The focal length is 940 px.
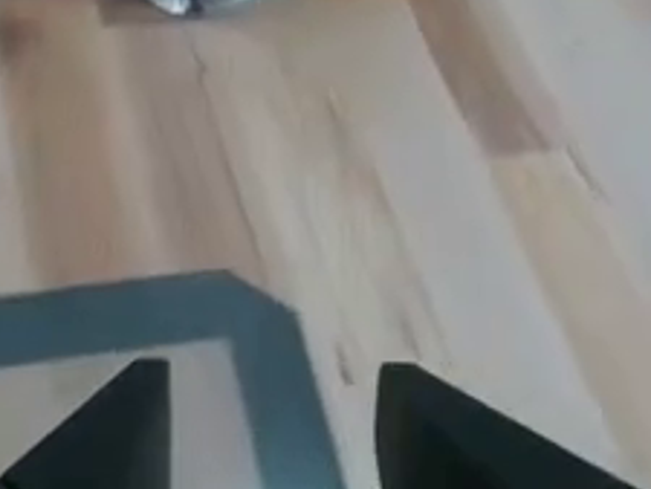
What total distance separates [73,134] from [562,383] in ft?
0.627

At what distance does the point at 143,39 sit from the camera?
364 millimetres

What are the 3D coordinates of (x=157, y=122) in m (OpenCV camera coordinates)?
(-0.063, -0.045, 0.345)

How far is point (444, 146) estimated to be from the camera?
0.371 m

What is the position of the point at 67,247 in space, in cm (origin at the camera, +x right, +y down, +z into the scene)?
(-8.8, 0.1, 31.0)

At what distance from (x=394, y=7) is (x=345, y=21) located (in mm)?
25

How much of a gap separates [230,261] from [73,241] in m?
0.054

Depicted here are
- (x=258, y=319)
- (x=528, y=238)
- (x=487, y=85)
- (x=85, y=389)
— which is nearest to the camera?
(x=85, y=389)

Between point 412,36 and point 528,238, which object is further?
point 412,36

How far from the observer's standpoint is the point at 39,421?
27.7 cm

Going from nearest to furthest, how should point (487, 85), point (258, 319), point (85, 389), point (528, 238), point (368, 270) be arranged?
point (85, 389)
point (258, 319)
point (368, 270)
point (528, 238)
point (487, 85)

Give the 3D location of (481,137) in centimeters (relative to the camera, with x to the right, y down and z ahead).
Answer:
(5.9, -4.2, 37.8)

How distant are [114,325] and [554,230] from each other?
0.548ft

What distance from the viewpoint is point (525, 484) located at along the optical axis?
0.077 metres

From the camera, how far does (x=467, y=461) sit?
0.082 m

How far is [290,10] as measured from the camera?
0.391 m

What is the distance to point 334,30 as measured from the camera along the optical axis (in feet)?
1.280

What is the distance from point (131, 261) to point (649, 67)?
24.2 cm

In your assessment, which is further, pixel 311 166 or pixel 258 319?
pixel 311 166

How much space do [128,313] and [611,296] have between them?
17.3 cm

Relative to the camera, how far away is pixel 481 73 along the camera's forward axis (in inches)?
15.60

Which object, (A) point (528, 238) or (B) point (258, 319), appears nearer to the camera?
(B) point (258, 319)

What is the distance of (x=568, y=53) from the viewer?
0.414m
